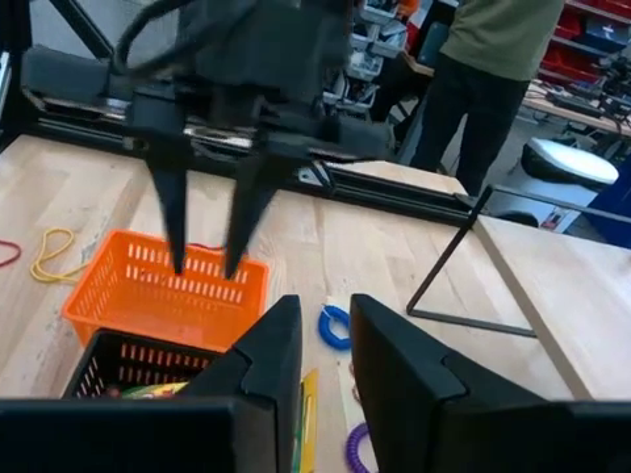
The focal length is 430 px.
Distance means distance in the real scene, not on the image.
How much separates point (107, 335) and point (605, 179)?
8.108ft

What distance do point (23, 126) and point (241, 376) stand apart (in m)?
0.641

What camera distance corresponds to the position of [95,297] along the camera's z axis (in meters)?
0.352

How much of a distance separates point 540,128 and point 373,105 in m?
1.517

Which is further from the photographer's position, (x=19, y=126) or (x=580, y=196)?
(x=580, y=196)

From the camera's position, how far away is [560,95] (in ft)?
8.324

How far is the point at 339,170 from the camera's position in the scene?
0.720 m

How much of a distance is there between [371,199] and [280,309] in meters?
0.603

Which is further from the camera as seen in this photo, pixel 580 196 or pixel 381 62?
pixel 580 196

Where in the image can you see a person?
(490,66)

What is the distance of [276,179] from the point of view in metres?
0.221

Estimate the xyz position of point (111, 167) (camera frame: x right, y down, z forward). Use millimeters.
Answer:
(-279, -94, 557)

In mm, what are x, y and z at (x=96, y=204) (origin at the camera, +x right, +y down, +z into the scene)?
(-265, -39, 492)

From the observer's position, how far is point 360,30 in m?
2.023

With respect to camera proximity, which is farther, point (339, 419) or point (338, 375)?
point (338, 375)

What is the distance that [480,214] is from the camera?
1.440ft

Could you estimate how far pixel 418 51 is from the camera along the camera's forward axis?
6.902 ft

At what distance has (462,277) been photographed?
0.613 m
